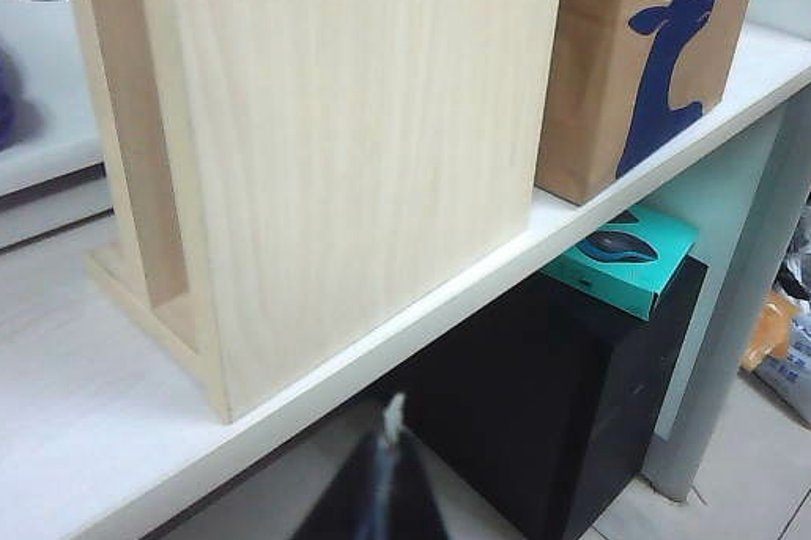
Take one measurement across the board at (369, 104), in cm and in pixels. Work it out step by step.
Real size ≈ 20.2 cm
Opposite edges: (95, 104), (542, 104)
Apparent size = 542 - 95 = 447 px
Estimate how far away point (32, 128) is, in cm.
34.8
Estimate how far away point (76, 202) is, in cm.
36.5
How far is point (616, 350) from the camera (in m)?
0.788
